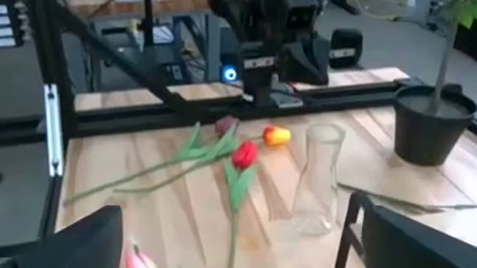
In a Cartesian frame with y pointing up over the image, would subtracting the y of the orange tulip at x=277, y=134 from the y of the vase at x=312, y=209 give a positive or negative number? negative
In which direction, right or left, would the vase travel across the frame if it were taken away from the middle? right
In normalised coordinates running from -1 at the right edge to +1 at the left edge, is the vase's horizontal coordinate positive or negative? negative
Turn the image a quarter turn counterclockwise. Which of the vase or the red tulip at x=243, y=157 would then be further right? the vase
